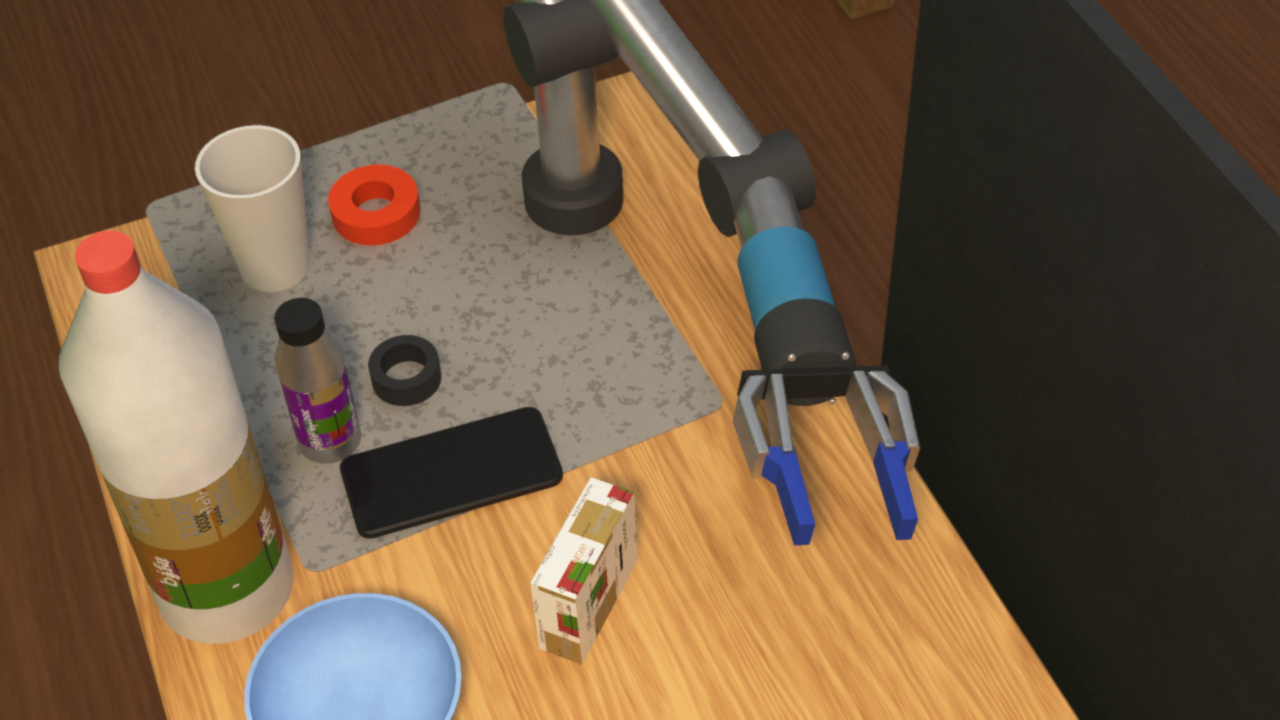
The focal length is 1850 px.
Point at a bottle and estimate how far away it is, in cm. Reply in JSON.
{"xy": [174, 447], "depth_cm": 101.4}
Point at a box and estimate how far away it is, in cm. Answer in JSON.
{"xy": [585, 570], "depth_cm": 109.9}
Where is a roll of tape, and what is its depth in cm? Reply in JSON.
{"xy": [379, 220], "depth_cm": 137.1}
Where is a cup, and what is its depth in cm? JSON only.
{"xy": [262, 217], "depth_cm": 128.5}
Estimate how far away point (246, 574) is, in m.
1.123
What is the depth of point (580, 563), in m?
1.102
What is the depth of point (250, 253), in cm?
131.7
